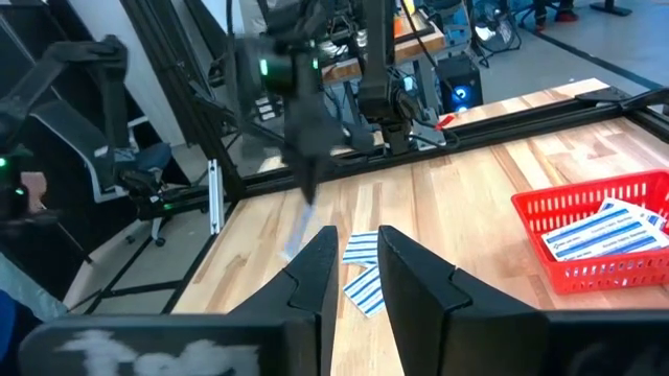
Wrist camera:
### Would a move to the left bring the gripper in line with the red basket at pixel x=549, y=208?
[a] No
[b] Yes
[a]

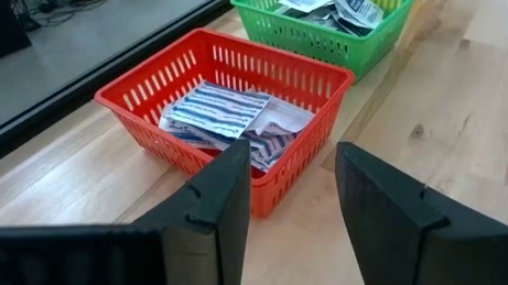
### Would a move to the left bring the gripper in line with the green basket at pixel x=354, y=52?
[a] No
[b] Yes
[a]

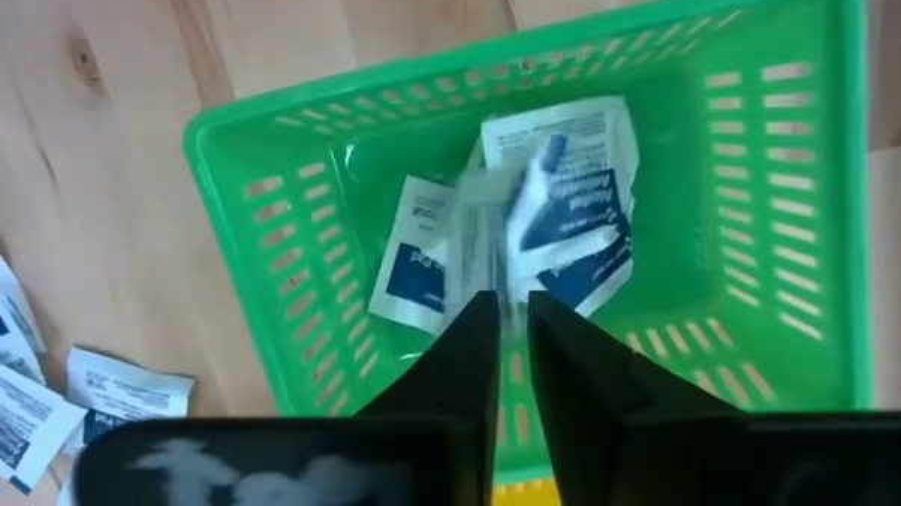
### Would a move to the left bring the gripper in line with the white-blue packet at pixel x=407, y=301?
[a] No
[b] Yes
[b]

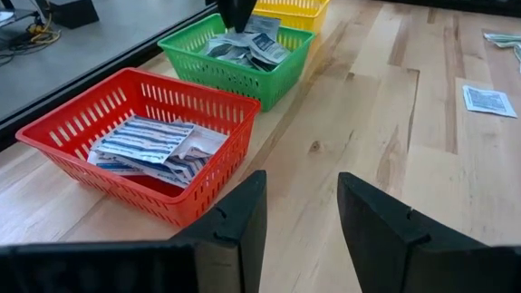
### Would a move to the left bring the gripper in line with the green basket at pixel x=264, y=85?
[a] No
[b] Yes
[b]

